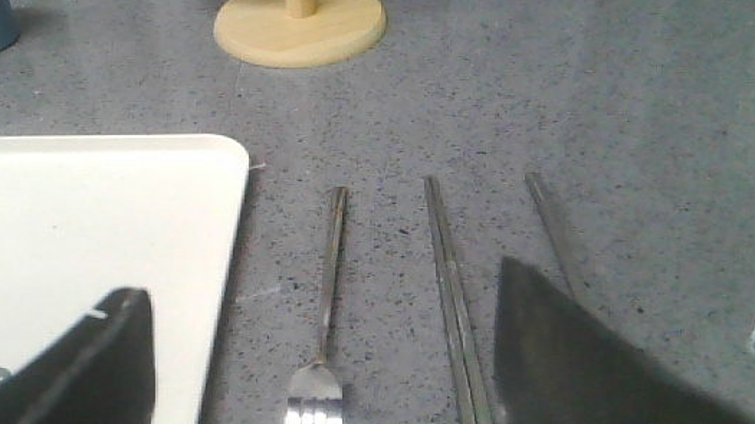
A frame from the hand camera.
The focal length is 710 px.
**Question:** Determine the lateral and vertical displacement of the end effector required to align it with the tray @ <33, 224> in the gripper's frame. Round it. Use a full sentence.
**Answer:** To line the gripper up with the tray @ <33, 224> in its own frame, it should move 0.17 m to the left and 0.13 m down.

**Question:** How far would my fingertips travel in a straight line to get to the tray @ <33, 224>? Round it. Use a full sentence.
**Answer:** The separation between the fingertips and the tray @ <33, 224> measures 0.35 m.

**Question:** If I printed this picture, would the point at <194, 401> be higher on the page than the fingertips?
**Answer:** No.

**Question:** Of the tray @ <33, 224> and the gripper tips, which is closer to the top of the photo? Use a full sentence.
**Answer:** The tray @ <33, 224> is closer to the top edge than the gripper tips.

